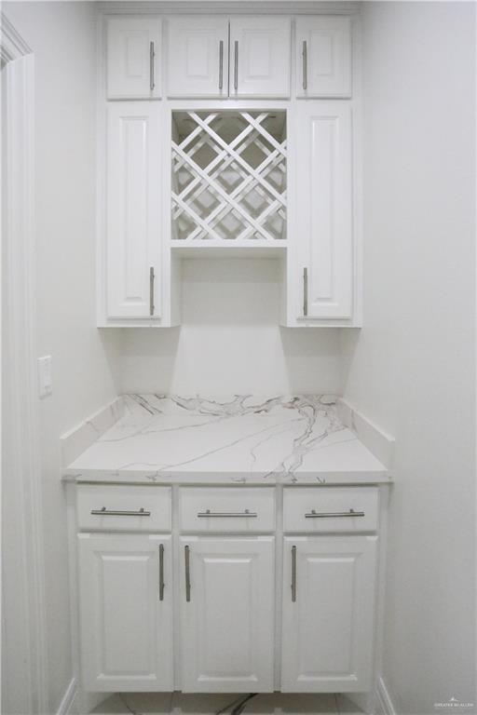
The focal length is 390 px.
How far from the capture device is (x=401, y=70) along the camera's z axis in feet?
3.99

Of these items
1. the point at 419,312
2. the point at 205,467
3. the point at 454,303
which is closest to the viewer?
the point at 454,303

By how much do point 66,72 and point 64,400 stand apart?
42.8 inches

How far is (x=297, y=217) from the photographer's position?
1.56 meters

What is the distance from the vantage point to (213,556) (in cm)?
130

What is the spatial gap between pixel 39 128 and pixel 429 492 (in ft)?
4.87

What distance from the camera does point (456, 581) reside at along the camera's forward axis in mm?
914

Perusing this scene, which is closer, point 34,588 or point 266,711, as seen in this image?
point 34,588

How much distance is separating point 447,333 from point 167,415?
133cm

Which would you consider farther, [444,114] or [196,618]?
[196,618]

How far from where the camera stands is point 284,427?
5.64 ft

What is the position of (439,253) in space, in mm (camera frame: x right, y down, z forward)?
(513, -265, 985)

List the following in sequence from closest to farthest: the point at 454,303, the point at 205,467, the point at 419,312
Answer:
the point at 454,303
the point at 419,312
the point at 205,467

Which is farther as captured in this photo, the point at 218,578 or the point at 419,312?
the point at 218,578

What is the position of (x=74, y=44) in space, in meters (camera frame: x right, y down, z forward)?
(-0.57, -1.08, 1.33)

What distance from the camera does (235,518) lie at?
1.30 m

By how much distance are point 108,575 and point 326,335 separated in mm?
1356

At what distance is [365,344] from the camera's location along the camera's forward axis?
1554 mm

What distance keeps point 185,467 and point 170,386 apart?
69 cm

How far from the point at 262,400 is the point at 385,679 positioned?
113 cm

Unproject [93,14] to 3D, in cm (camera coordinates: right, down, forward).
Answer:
(-57, -134, 151)

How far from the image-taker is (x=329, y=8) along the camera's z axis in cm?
154

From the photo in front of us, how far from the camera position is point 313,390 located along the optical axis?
191 cm
